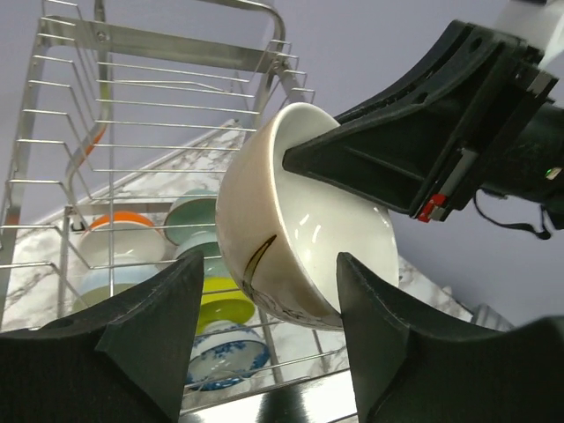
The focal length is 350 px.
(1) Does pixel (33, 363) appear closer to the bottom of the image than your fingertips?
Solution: yes
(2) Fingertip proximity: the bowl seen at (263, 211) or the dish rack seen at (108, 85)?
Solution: bowl
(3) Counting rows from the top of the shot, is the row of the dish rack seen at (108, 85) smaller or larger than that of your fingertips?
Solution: smaller
